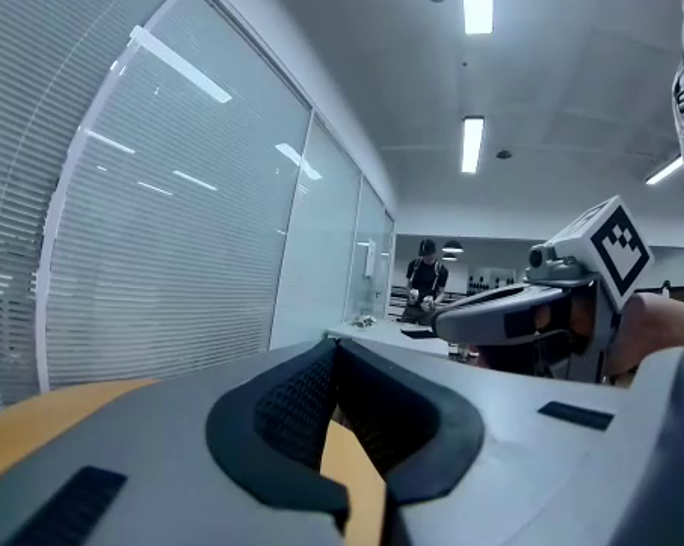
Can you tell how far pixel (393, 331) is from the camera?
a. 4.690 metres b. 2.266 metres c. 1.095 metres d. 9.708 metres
b
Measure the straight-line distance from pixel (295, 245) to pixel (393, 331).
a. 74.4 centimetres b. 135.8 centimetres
b
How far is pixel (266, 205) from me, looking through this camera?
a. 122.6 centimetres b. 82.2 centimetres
a
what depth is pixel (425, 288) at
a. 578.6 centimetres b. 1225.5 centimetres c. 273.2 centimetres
c
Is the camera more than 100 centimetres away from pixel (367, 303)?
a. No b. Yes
b
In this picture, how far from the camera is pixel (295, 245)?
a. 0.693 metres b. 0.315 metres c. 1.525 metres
c
